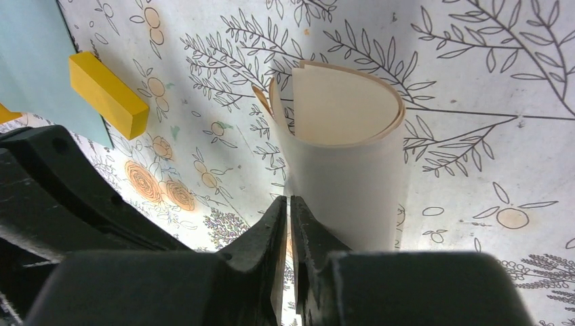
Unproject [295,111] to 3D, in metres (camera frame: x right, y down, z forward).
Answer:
(0.002, -0.023, 0.121)

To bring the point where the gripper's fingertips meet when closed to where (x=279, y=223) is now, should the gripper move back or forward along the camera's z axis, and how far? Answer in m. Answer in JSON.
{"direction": "back", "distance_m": 0.035}

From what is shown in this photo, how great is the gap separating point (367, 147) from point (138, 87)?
135mm

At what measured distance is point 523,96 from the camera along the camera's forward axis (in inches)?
3.25

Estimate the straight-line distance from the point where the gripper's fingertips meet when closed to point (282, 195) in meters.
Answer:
0.005

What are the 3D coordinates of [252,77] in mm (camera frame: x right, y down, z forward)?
(-16, -38, 125)

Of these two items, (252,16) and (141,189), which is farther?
(141,189)

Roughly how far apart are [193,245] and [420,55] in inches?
8.66

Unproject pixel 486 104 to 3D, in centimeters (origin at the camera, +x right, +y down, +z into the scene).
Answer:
(5.9, -1.9, 8.8)

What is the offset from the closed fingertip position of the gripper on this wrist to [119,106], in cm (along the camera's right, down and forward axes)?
(-9.6, -5.2, 1.6)

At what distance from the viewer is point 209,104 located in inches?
5.74

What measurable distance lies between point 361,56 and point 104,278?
9.4 cm

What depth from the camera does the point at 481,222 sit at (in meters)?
0.109

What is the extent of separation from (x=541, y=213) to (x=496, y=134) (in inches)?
1.30

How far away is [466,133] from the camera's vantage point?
3.74 inches

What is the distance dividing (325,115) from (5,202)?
0.110 metres

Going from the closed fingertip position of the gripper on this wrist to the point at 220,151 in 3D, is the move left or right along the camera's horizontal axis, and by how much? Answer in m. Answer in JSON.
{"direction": "left", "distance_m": 0.038}

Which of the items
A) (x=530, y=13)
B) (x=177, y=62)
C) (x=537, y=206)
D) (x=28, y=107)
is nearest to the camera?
(x=530, y=13)

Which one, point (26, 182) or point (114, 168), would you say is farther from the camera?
point (114, 168)

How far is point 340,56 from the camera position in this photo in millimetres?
102

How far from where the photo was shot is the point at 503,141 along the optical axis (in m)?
0.091

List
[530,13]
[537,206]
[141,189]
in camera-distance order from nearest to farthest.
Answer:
1. [530,13]
2. [537,206]
3. [141,189]

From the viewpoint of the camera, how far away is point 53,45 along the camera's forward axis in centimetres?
18.7

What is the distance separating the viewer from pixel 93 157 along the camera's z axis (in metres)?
0.251

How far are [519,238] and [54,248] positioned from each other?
162 mm

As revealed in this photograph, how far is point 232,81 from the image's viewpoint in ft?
0.430

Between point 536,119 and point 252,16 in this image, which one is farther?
point 252,16
